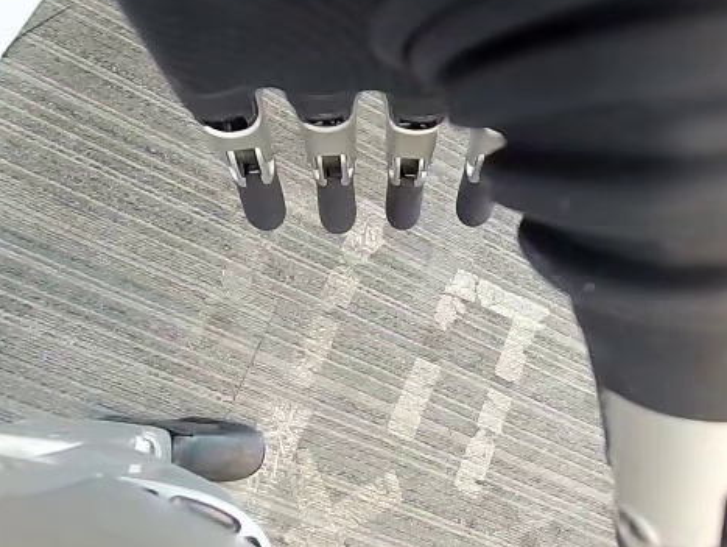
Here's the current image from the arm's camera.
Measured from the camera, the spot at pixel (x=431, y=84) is 0.066 meters away.
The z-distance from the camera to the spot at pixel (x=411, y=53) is 0.063 meters.
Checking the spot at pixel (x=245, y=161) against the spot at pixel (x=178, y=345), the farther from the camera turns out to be the spot at pixel (x=178, y=345).
